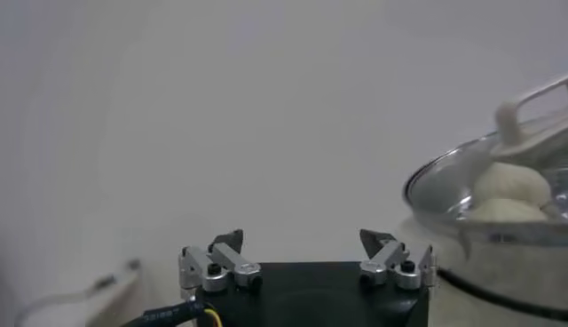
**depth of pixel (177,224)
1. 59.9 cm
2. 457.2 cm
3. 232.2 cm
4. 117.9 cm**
1

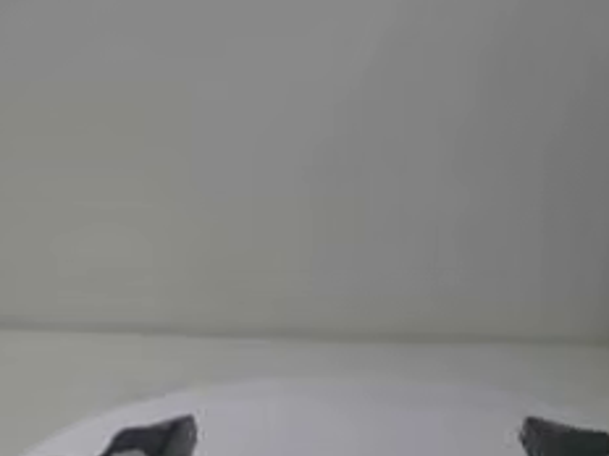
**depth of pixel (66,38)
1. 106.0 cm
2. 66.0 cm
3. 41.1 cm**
2

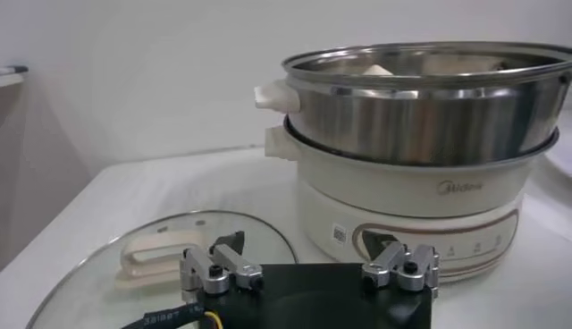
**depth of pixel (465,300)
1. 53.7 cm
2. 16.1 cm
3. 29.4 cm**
3

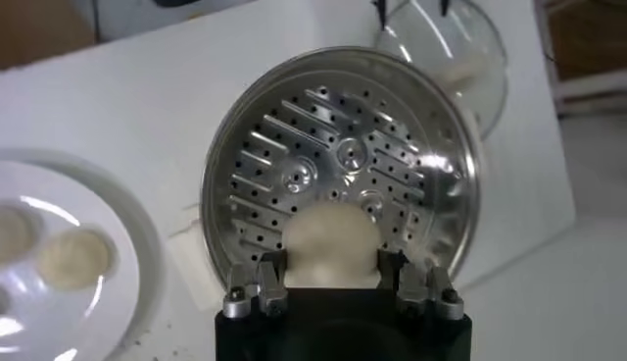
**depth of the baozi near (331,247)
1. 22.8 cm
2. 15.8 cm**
1

